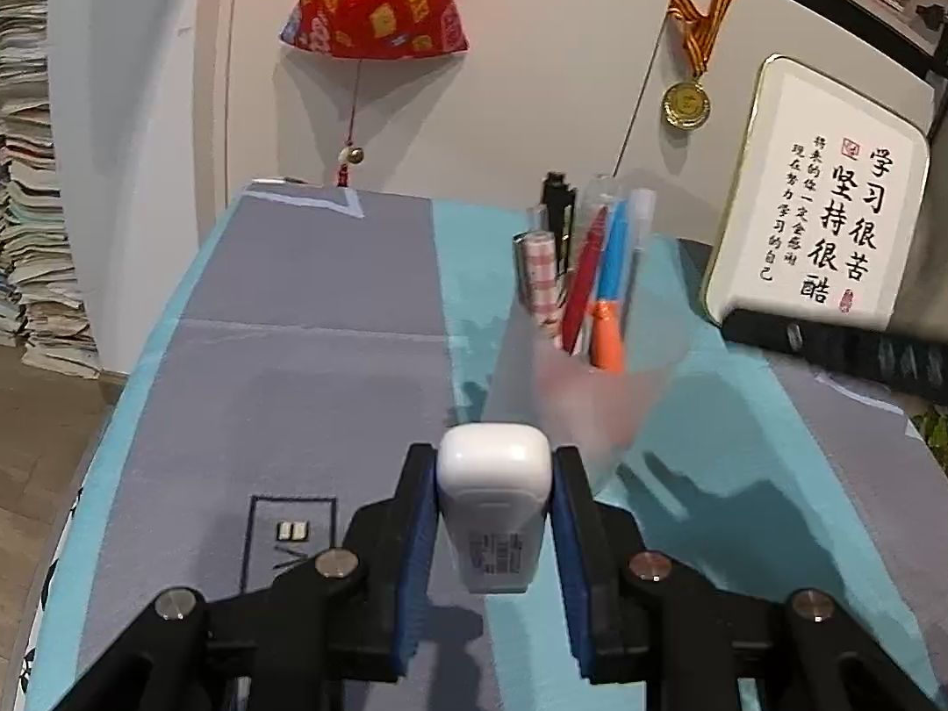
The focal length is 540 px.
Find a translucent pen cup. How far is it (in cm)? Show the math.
Position in the image: (587, 409)
Opposite edges: (507, 321), (652, 408)
Size in the image = √((652 − 507)² + (408 − 321)²) = 169 px
Actual size ≈ 6.9 cm
Depth = focal length × actual size / size in the image = 540 × 6.9 / 169 = 22.0 cm
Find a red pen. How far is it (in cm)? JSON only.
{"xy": [583, 278], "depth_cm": 22.0}
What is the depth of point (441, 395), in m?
0.293
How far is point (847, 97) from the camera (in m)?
0.369
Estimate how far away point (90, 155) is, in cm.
52.3
